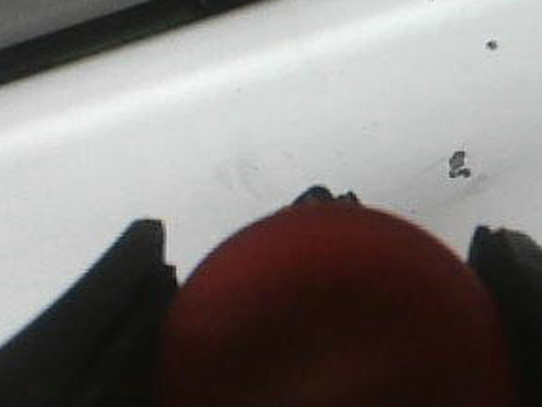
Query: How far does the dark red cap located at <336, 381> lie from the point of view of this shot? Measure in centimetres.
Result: About 9.8 centimetres
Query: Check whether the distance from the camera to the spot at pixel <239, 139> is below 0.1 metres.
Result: No
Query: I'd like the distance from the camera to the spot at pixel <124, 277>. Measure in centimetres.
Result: About 10.5 centimetres
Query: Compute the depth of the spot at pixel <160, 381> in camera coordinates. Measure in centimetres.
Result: About 10.3 centimetres
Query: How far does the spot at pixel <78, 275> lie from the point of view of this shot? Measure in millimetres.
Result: About 265 millimetres
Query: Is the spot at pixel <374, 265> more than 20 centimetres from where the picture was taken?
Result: No
